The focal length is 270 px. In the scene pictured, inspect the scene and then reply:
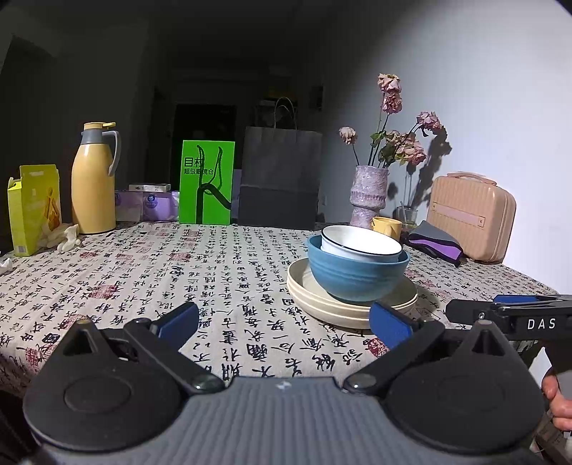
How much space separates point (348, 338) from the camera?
1.051ft

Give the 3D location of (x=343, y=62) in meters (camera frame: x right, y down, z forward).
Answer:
(0.525, -1.593, 1.996)

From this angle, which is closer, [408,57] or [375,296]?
[375,296]

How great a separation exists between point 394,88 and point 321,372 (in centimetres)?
84.0

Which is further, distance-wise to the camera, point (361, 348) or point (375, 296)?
point (375, 296)

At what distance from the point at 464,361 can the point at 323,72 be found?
3056mm

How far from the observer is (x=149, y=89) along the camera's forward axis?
9.412ft

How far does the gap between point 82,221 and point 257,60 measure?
170.72 inches

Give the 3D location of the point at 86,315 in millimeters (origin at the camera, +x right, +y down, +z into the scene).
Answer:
(-269, 104, 278)

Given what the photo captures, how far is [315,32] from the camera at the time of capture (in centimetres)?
263.4

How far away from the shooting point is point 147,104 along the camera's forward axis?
115.60 inches

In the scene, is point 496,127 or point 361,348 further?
point 496,127

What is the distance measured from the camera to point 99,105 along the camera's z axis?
2.30m

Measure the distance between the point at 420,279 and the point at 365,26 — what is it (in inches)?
80.52

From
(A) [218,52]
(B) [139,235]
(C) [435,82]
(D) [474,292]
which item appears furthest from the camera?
(A) [218,52]

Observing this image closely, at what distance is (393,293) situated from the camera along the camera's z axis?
0.41 metres

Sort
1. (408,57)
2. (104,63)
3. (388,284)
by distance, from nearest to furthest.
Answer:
1. (388,284)
2. (408,57)
3. (104,63)

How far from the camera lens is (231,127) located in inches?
180.44

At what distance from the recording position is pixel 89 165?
1.929 feet

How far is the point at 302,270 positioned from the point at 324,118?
2.44 metres

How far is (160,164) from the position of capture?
157.61 inches

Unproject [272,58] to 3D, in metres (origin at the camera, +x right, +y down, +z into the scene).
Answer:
(-0.191, -2.892, 3.587)

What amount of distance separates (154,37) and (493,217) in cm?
388.8
